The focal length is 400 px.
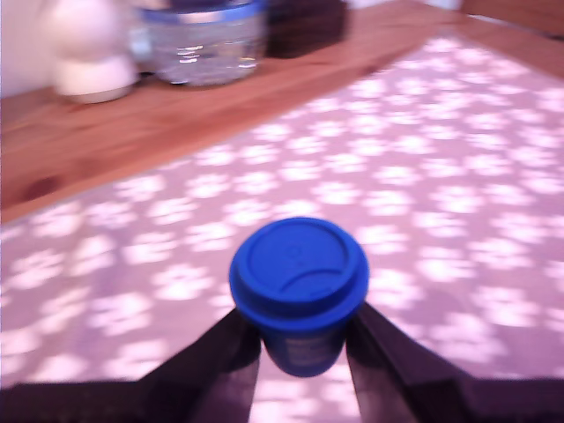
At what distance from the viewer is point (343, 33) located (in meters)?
0.613

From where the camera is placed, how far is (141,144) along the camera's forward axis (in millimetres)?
410

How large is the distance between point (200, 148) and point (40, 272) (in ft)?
0.595

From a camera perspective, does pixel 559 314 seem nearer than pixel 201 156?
Yes

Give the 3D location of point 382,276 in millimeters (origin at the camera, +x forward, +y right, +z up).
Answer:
(275, 70, -44)

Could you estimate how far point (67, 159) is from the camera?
393mm

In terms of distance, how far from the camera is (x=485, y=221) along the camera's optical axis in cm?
31.3

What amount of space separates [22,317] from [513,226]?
0.351 m

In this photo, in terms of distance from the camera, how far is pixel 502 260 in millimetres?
284

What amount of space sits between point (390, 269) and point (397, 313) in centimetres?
3.6

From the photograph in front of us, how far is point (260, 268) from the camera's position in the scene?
3.72 inches

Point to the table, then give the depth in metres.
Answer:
[441,176], 0.356 metres

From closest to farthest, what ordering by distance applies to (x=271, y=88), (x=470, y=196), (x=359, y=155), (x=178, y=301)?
(x=178, y=301)
(x=470, y=196)
(x=359, y=155)
(x=271, y=88)

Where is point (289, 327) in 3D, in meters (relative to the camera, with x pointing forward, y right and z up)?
(0.087, 0.002, -0.025)

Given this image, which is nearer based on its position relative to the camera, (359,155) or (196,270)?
(196,270)

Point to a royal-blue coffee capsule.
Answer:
[299,291]

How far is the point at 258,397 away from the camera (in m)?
0.218

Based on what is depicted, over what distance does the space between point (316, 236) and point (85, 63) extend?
0.446m

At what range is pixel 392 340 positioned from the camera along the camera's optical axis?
94 mm
